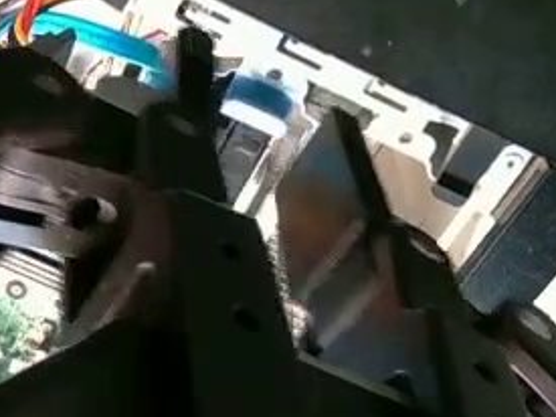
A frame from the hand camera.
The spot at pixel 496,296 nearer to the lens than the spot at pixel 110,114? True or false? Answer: false
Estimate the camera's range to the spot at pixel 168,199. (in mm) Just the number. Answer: 96
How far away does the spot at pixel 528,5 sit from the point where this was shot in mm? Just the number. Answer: 172
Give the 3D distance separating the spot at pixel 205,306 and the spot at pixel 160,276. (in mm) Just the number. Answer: 9
